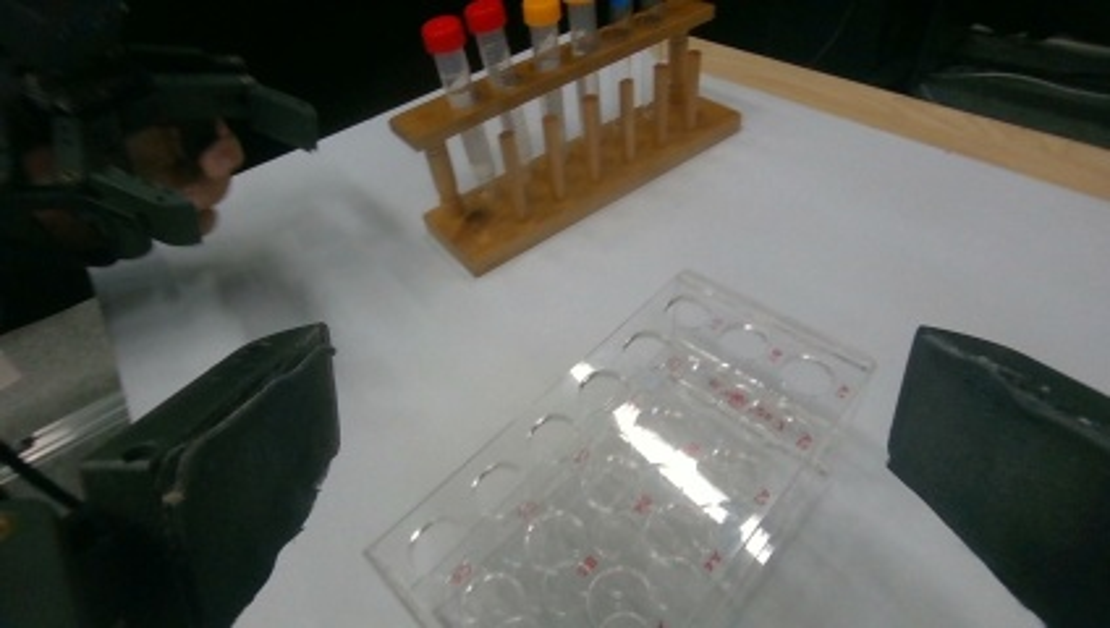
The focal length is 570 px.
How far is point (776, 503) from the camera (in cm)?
16.2
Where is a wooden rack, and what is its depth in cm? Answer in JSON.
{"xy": [590, 166], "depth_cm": 37.4}
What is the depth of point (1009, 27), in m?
1.784
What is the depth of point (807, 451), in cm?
17.2
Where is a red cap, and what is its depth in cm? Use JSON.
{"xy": [446, 35], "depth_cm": 30.3}
